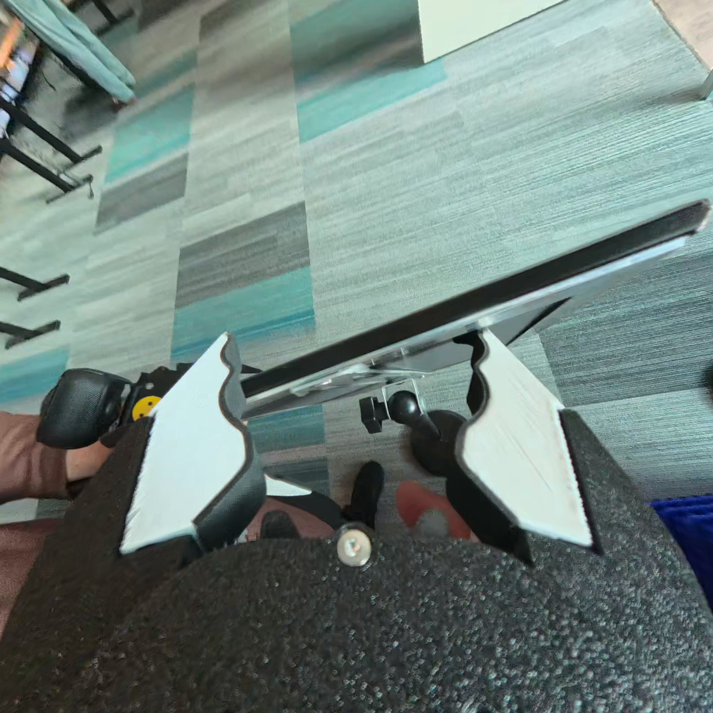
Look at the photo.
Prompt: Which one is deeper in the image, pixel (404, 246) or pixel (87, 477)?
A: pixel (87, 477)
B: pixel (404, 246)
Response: B

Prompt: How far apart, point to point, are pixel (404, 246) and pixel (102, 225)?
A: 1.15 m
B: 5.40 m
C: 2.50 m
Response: C

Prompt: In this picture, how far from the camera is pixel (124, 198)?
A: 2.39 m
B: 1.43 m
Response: A

